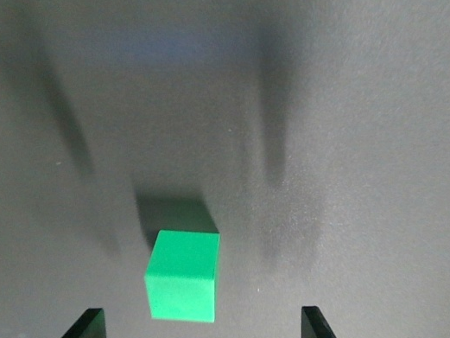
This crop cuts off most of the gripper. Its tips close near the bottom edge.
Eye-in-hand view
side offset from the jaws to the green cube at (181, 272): left 0.4 inches
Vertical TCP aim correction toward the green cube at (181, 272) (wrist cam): up
